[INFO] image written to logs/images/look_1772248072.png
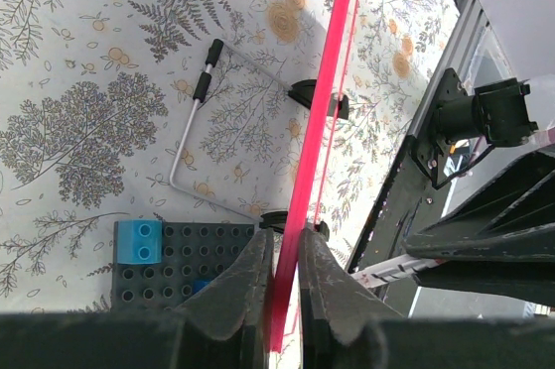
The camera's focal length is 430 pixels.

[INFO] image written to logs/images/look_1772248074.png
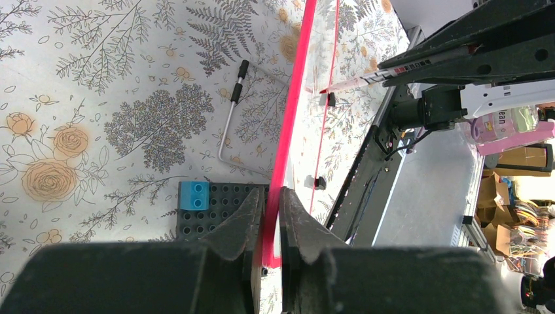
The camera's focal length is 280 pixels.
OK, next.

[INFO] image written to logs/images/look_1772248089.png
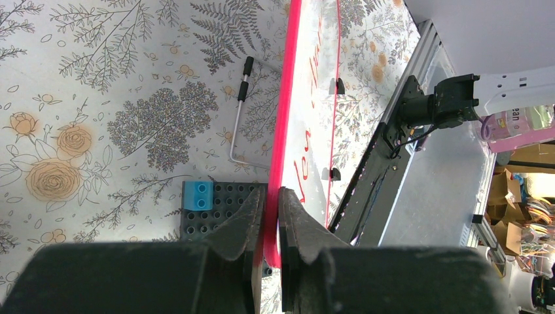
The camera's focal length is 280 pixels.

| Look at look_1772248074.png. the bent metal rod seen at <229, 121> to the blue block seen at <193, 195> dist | 11.5 centimetres. |
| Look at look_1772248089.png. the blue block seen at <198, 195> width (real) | 3.3 centimetres. |
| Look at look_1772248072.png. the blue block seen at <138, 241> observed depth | 31.4 centimetres. |
